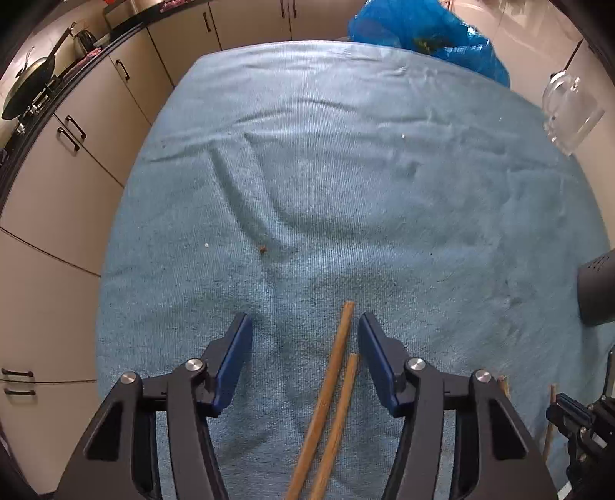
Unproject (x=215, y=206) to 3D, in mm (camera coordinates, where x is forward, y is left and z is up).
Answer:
(147, 60, 34)

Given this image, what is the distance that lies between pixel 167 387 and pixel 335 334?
3.42 inches

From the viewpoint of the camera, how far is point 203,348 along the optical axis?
11.9 cm

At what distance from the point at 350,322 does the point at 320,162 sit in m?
0.108

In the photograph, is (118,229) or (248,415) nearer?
(248,415)

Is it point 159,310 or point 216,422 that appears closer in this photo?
point 216,422

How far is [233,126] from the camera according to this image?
17.2cm

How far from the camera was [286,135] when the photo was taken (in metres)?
0.166

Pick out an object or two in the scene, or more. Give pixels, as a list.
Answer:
- clear jug (568, 112)

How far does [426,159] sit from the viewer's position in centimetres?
15.9

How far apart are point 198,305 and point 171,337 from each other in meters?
0.028

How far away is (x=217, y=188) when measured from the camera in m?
0.152

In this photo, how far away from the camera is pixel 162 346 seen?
0.118 metres

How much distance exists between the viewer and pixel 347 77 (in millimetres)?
196

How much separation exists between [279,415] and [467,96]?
0.381 m

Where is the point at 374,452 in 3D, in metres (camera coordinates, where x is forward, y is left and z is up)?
(0.098, -0.040, -0.113)

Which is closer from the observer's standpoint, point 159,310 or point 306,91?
point 159,310

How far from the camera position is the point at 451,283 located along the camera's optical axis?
0.129 meters
